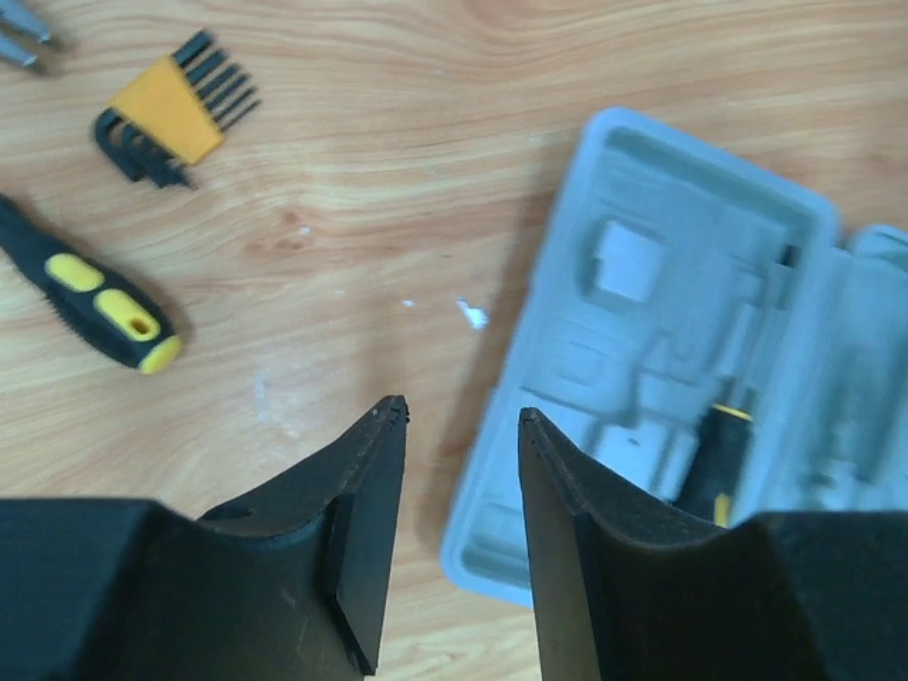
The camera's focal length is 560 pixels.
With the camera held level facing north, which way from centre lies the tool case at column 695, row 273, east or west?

East.

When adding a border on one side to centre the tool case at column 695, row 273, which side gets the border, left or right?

Right.

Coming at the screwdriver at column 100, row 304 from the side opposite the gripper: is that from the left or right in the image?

Left.

